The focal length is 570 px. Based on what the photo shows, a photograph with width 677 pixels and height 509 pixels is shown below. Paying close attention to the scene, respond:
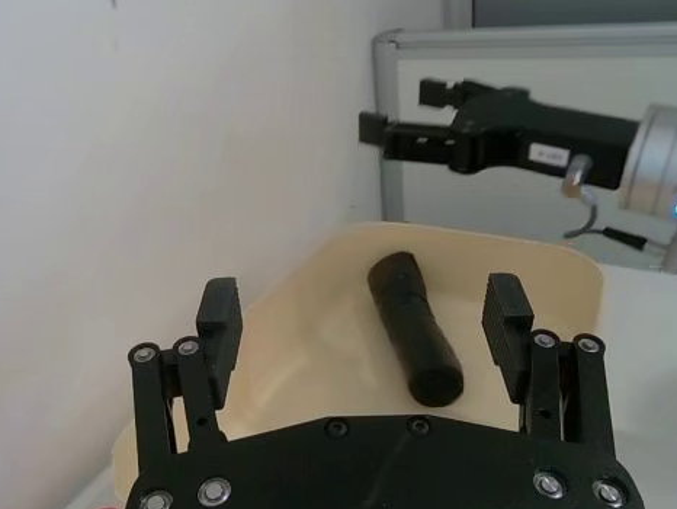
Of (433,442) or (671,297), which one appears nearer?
(433,442)

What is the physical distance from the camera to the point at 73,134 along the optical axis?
361 millimetres

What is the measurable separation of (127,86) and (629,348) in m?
0.47

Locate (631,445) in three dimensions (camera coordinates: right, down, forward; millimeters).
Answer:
(212, 138, 409)

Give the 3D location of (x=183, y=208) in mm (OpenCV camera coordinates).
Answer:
(-127, -38, 471)

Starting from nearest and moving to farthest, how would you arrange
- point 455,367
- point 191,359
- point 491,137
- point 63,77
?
point 191,359 < point 491,137 < point 63,77 < point 455,367

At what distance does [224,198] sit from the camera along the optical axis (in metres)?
0.52

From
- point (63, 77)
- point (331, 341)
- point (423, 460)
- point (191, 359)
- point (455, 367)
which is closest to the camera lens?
point (423, 460)

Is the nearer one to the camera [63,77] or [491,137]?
[491,137]

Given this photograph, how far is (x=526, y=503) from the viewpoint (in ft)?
0.34

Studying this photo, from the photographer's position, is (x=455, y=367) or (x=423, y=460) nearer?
(x=423, y=460)

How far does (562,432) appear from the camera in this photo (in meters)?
0.13

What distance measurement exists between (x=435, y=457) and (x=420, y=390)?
1.185 ft

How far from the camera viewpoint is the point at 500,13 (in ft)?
3.52

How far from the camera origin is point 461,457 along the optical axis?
0.11 m

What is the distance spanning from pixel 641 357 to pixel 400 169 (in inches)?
17.08

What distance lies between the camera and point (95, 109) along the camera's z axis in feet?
1.22

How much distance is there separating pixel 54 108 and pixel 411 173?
0.56m

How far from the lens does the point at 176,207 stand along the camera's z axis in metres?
0.46

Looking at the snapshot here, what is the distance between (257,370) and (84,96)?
0.853ft

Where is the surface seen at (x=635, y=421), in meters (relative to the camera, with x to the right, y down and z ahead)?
(0.226, 0.126, 0.430)

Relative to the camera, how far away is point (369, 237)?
1.995 feet

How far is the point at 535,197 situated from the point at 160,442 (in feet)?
2.34
